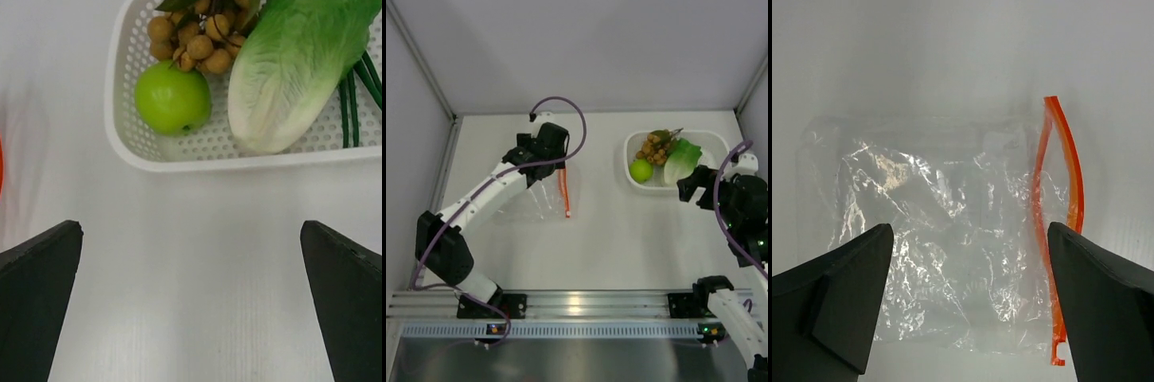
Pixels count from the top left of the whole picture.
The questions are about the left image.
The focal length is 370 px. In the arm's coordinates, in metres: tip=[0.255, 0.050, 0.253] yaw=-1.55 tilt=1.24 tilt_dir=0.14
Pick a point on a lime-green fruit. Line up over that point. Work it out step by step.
Lime-green fruit: at (172, 98)
Going straight down, the gripper lands at: (272, 276)
Error right in the image: about -0.077 m
Error up in the image: about 0.167 m
Image right, in the arm's axes = (cos(yaw), sin(yaw)) = (cos(-1.55), sin(-1.55)) = (0.021, -1.000)
Image up, in the arm's axes = (-sin(yaw), cos(yaw)) = (1.000, 0.021)
Move = error right * image right + error up * image up = -0.077 * (0.021, -1.000) + 0.167 * (1.000, 0.021) = (0.165, 0.081) m
New position = tip + move = (0.255, 0.050) + (0.165, 0.081) = (0.420, 0.131) m
Distance to move = sqrt(0.165^2 + 0.081^2) = 0.184 m
Already lined up (within 0.02 m)? 0.184 >= 0.02, so no
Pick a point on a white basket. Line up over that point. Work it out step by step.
White basket: at (352, 150)
Going straight down, the gripper lands at: (272, 276)
Error right in the image: about 0.079 m
Error up in the image: about 0.084 m
Image right, in the arm's axes = (cos(yaw), sin(yaw)) = (cos(-1.55), sin(-1.55)) = (0.021, -1.000)
Image up, in the arm's axes = (-sin(yaw), cos(yaw)) = (1.000, 0.021)
Move = error right * image right + error up * image up = 0.079 * (0.021, -1.000) + 0.084 * (1.000, 0.021) = (0.086, -0.077) m
New position = tip + move = (0.255, 0.050) + (0.086, -0.077) = (0.341, -0.027) m
Distance to move = sqrt(0.086^2 + (-0.077)^2) = 0.115 m
Already lined up (within 0.02 m)? 0.115 >= 0.02, so no
